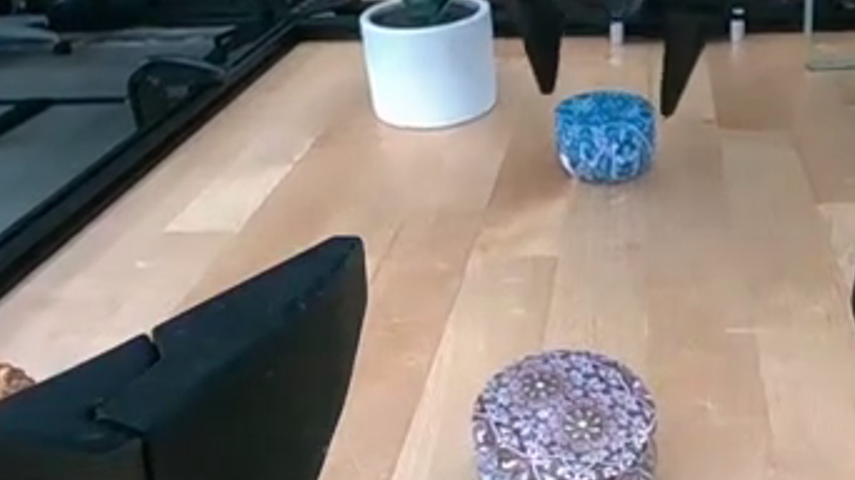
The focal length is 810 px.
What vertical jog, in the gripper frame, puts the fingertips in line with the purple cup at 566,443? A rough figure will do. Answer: down 0.13 m
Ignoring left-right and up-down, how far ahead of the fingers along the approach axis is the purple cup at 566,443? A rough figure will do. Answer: 0.12 m
